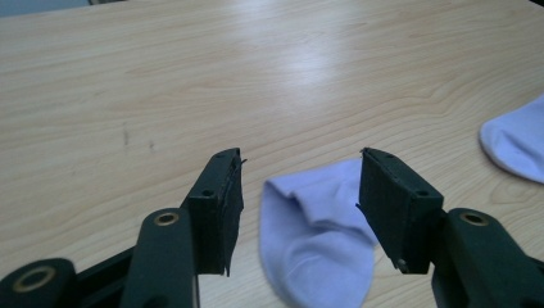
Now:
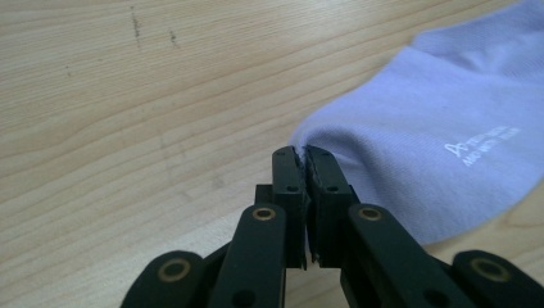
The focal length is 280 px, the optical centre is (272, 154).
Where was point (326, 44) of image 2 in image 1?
[258, 149]
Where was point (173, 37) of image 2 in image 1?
[152, 145]
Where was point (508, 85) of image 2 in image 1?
hidden
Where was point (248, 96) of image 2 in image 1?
hidden
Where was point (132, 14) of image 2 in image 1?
[124, 128]
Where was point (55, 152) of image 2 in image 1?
[57, 231]
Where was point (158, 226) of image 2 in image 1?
hidden
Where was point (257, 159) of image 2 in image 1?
hidden
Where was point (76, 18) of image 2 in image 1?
[83, 131]
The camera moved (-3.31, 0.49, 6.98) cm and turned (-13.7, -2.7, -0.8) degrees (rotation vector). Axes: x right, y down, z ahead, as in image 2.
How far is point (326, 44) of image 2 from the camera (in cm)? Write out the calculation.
In image 1: (258, 149)
Lens distortion: small
Without the rotation = (258, 149) rotated by (13.7, 2.7, 0.8) degrees = (272, 80)
Parallax in x = 272 - 326 = -54 px
Pixels from centre = 272 - 272 = 0 px
Depth = (focal length * move right - pixels from centre * move ahead) / parallax = (280 * (-3.31) - 0 * 6.98) / (-54) = (-926.8 - 0) / (-54) = -926.8 / (-54) = 17.2 cm
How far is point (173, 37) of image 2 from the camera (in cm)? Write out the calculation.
In image 1: (152, 145)
Lens distortion: small
Without the rotation = (152, 145) rotated by (13.7, 2.7, 0.8) degrees = (164, 75)
Parallax in y = 75 - 37 = 38 px
Pixels from centre = 75 - 154 = -79 px
Depth = (focal length * move down - pixels from centre * move ahead) / parallax = (280 * 0.49 - (-79) * 6.98) / 38 = (137.2 - (-551.42)) / 38 = 688.62 / 38 = 18.1 cm
